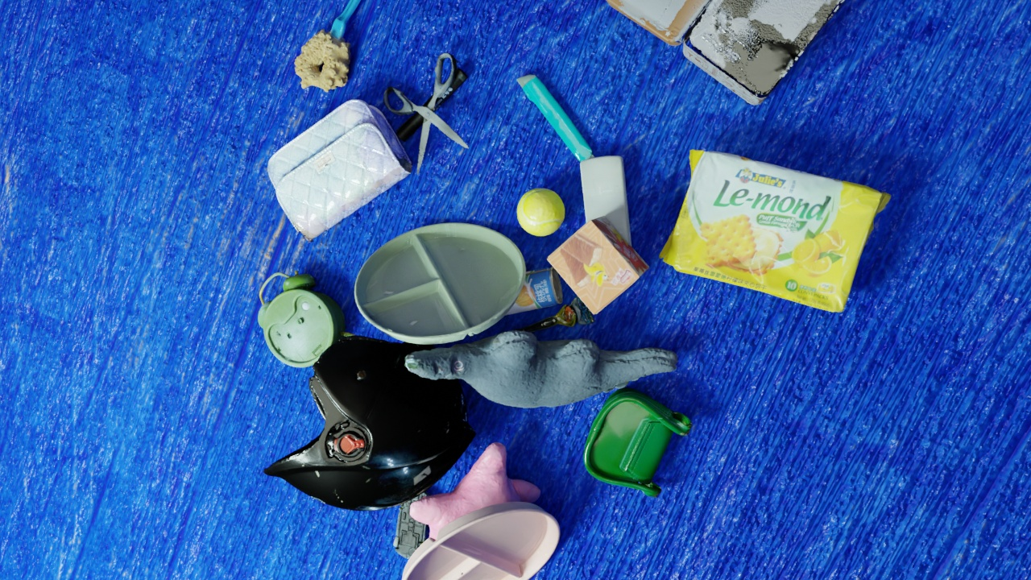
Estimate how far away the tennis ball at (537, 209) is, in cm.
100.3
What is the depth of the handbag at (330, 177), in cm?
107.0
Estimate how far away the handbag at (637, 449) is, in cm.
99.0
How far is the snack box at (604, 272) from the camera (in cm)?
95.3
